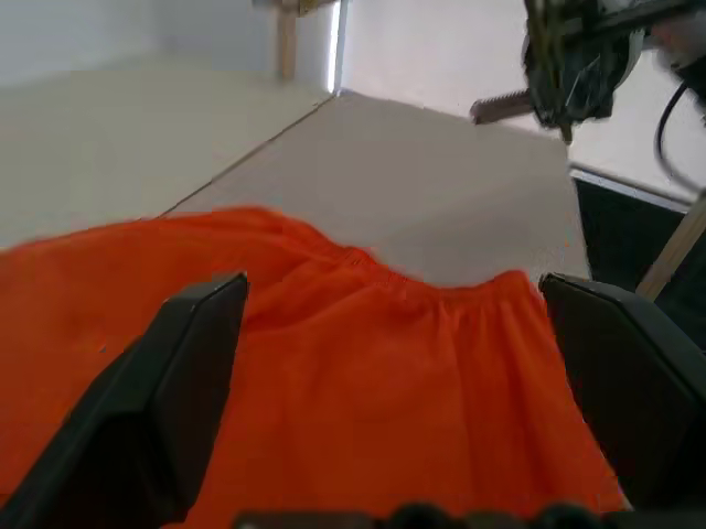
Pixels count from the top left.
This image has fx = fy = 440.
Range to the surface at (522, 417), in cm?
24.5 cm
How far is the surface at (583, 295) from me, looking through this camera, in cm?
8.7 cm
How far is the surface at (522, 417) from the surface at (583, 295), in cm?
18.4 cm
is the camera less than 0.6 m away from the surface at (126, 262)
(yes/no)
yes
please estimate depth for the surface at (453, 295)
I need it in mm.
335 mm
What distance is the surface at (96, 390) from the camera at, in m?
0.062 m
